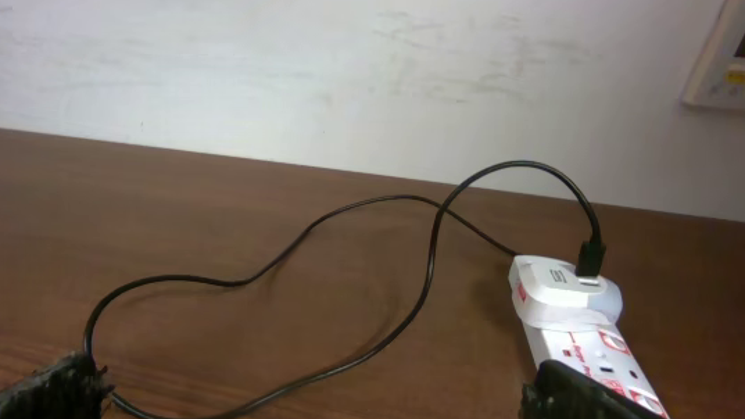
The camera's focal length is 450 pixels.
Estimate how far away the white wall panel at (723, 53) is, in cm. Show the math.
True span ≈ 11.8 cm
Edge pixels: (723, 3), (723, 108)
Apparent span = 108 - 3 = 105 px
Depth = focal length · true span / apparent span = 450 · 11.8 / 105 = 50.6 cm
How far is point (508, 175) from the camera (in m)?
0.62
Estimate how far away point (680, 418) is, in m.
0.31
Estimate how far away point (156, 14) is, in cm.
58.6
